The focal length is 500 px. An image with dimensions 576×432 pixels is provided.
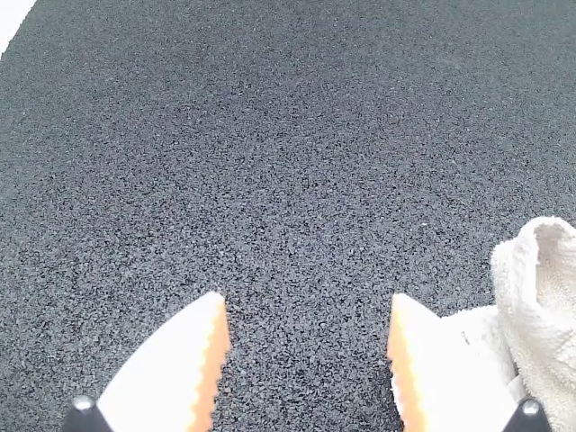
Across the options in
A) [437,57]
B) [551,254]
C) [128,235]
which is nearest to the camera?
[551,254]

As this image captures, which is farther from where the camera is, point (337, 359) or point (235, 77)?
point (235, 77)

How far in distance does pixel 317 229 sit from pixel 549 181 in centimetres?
16.6

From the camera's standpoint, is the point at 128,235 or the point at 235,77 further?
the point at 235,77

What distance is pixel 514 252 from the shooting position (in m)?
0.149

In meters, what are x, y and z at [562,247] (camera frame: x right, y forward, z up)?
(0.088, 0.155, -0.008)

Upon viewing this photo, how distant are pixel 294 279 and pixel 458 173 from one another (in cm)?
12.6

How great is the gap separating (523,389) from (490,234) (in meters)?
0.141

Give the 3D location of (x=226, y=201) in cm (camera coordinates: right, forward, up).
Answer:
(-4.8, 26.7, 1.3)

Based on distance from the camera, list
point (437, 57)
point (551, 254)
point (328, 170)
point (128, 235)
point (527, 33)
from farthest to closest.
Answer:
point (527, 33)
point (437, 57)
point (328, 170)
point (128, 235)
point (551, 254)

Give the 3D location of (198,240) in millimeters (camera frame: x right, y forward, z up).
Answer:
(-59, 250, -8)

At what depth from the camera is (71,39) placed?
1.173ft

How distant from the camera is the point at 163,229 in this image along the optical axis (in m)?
0.252

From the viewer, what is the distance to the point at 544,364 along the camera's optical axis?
5.35 inches

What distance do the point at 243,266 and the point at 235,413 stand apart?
7.5 centimetres

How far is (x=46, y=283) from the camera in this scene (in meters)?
0.225

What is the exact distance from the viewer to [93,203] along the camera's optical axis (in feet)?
0.845

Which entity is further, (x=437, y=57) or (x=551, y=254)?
(x=437, y=57)

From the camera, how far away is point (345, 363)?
0.718 ft

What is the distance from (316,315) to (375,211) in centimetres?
7.1

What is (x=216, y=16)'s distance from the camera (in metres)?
0.380

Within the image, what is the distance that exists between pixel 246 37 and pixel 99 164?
161 mm

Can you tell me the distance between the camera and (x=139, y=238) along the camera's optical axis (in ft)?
0.812
